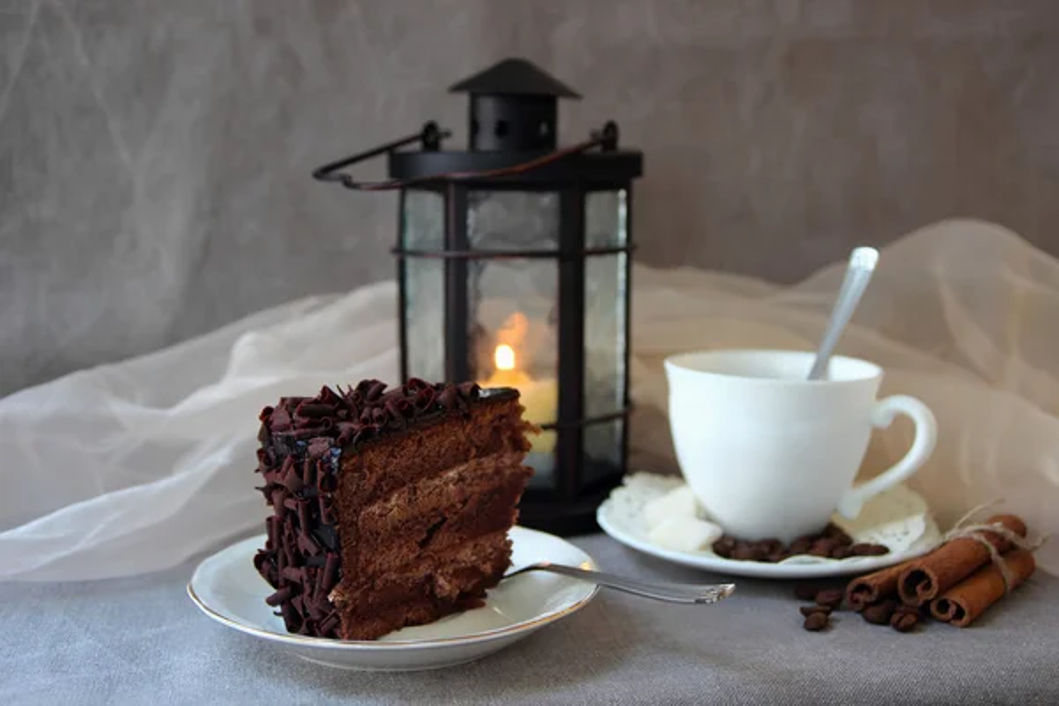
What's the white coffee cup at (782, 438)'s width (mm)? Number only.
80
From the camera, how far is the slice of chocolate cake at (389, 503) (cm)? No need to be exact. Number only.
73
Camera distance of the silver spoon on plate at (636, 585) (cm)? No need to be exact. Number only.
73
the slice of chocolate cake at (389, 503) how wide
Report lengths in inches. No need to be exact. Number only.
4
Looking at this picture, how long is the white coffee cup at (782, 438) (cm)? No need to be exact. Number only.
11
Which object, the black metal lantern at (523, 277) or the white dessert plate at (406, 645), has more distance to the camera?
black metal lantern
